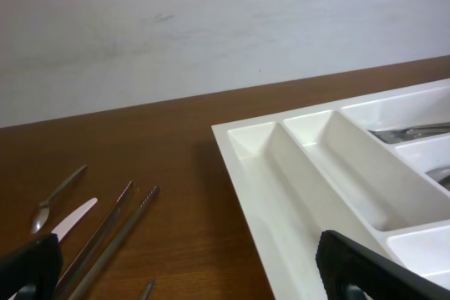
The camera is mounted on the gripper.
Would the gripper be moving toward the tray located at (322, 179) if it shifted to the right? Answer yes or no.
yes
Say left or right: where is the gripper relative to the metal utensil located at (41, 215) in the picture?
right
